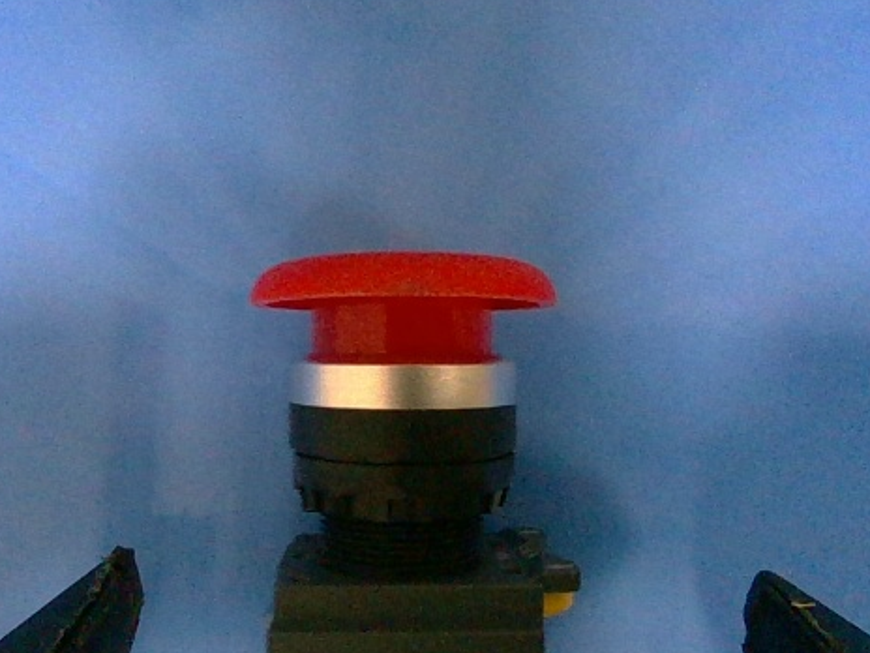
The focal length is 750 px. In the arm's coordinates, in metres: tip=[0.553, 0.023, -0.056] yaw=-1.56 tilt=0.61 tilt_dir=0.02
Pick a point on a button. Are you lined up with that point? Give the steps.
Button: at (402, 490)
Where the gripper would land, going straight down: (428, 564)
Offset right in the image ≈ -0.005 m
Offset up in the image ≈ 0.010 m
Image right, in the arm's axes = (cos(yaw), sin(yaw)) = (cos(-1.56), sin(-1.56)) = (0.011, -1.000)
Image up, in the arm's axes = (-sin(yaw), cos(yaw)) = (1.000, 0.011)
Move = offset right × image right + offset up × image up = -0.005 × (0.011, -1.000) + 0.010 × (1.000, 0.011) = (0.010, 0.005) m
Target = tip + move = (0.553, 0.023) + (0.010, 0.005) = (0.563, 0.028) m
Length of the move = √(0.010² + 0.005²) = 0.011 m
Lined up (within 0.02 m)? 0.011 < 0.02, so yes
